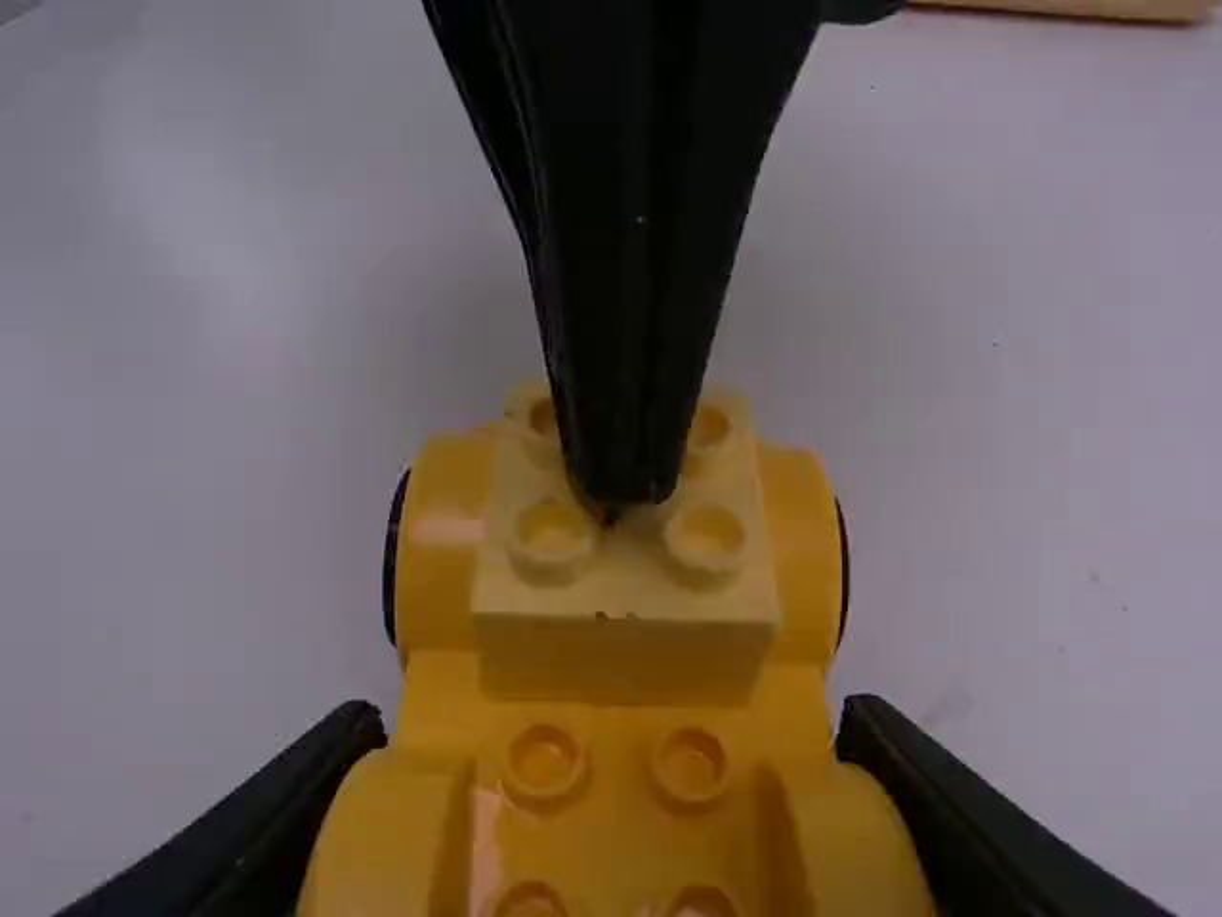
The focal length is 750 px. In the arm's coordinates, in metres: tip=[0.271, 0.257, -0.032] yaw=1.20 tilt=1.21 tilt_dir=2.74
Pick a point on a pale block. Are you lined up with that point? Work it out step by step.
Pale block: pixel (627, 646)
Where the gripper would land, going straight down: (618, 742)
Gap right in the picture ≈ -0.001 m
Gap up in the picture ≈ -0.001 m
Picture right, in the arm's axes = (cos(yaw), sin(yaw)) = (cos(1.20), sin(1.20)) = (0.362, 0.932)
Picture up, in the arm's axes = (-sin(yaw), cos(yaw)) = (-0.932, 0.362)
Move = gap right · picture right + gap up · picture up = -0.001 · (0.362, 0.932) + (-0.001) · (-0.932, 0.362) = (0.001, -0.001) m
Goal = tip + move = (0.271, 0.257) + (0.001, -0.001) = (0.272, 0.256) m
Length of the move = √(0.001² + (-0.001)²) = 0.001 m
Lined up (within 0.02 m)? 0.001 < 0.02, so yes
